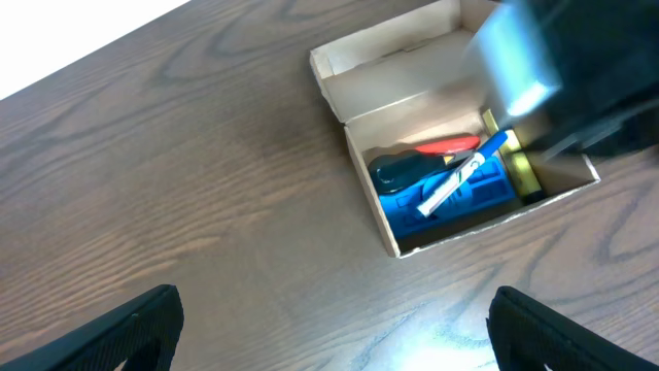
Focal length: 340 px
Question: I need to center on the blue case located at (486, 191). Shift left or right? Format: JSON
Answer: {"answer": "right"}

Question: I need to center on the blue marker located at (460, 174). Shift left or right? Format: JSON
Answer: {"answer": "right"}

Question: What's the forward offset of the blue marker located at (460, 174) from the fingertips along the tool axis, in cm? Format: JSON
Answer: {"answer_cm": 25.5}

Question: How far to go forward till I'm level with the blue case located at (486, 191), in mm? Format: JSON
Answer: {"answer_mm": 261}

